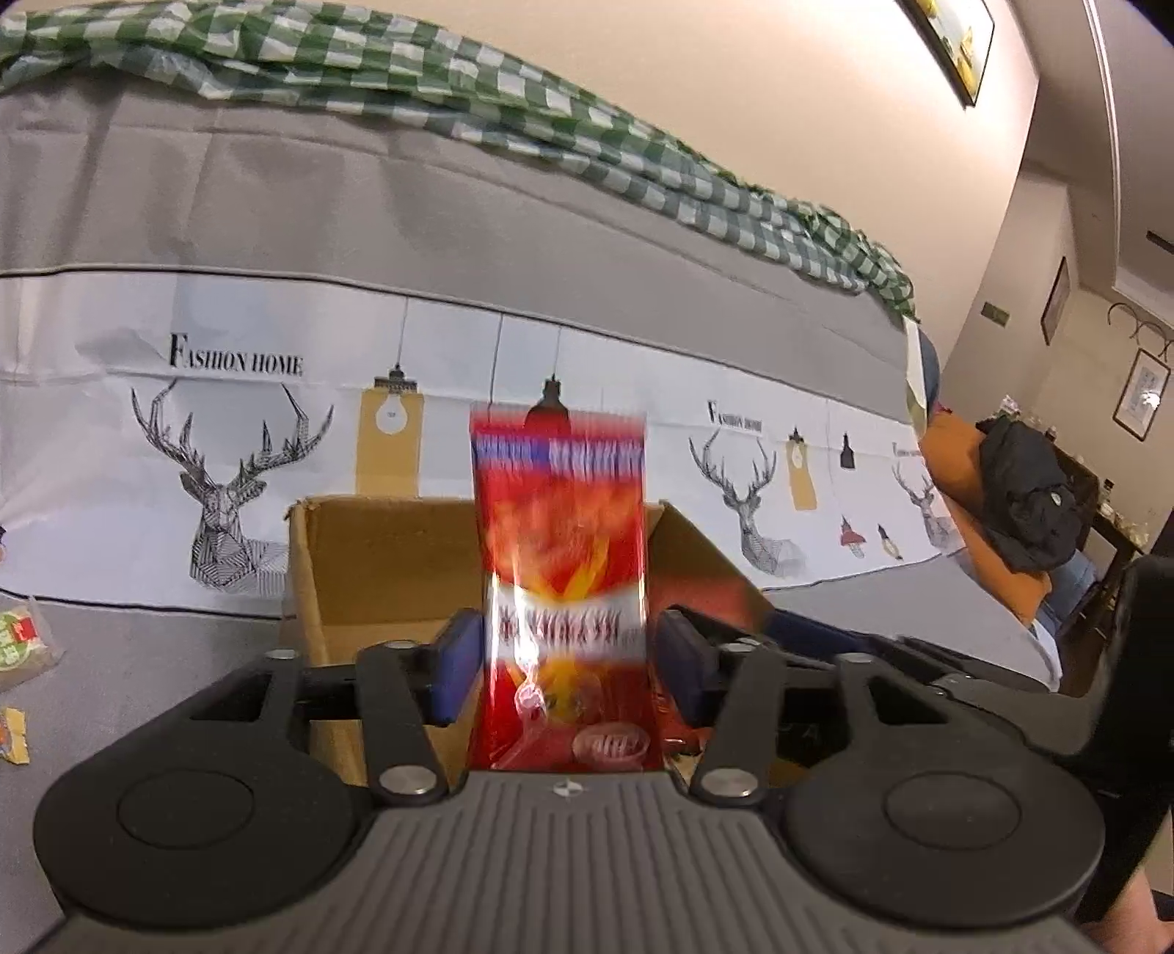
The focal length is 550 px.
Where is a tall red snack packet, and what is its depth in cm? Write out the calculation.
Position in the image: (560, 488)
Endpoints: (487, 590), (643, 590)
Size in pixels = 643 − 487 = 156 px
Actual size ≈ 4.4 cm
Distance = focal length × actual size ÷ size in pixels = 550 × 4.4 ÷ 156 = 15.5 cm
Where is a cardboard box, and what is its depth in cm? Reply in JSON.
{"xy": [376, 568], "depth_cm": 31.5}
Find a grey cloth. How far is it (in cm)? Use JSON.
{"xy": [128, 664], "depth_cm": 24.4}
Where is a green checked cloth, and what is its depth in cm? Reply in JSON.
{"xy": [356, 61], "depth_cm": 34.1}
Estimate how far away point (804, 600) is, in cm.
64.3
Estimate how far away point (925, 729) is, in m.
0.06
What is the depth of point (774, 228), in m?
0.72
